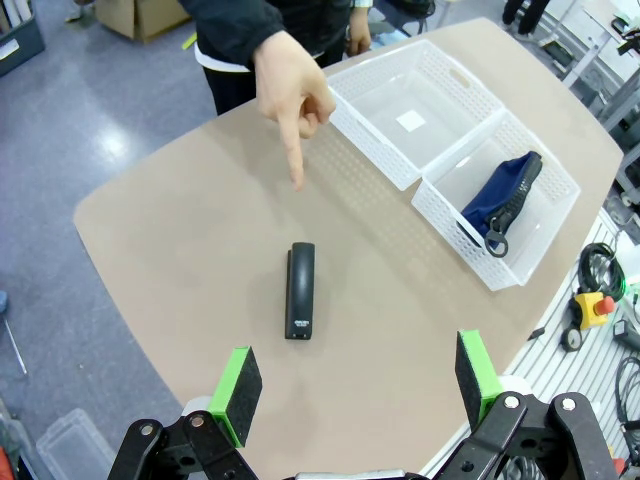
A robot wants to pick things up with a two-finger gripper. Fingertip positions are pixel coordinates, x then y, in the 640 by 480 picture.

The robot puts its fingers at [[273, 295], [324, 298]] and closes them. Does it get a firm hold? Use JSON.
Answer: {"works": true}

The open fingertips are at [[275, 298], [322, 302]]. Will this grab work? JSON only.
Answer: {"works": true}

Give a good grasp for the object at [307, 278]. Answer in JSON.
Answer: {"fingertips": [[279, 292], [319, 294]]}

